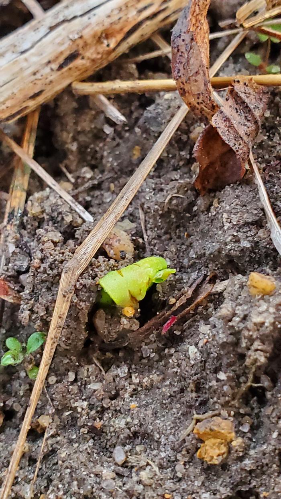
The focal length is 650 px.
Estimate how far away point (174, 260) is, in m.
0.14
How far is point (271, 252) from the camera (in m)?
0.13
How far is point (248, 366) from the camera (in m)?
0.12
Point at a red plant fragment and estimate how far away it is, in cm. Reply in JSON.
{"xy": [230, 135], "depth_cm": 13.7}
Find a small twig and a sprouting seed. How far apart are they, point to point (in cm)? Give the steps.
Small twig: pixel (22, 173), depth ≈ 16.4 cm
Sprouting seed: pixel (134, 281), depth ≈ 13.4 cm
Offset across the image ≈ 3.8 cm
Depth offset = 16.4 - 13.4 = 3.0 cm
Distance = sqrt(offset across the image^2 + depth offset^2) = sqrt(3.8^2 + 3.0^2) = 4.8 cm
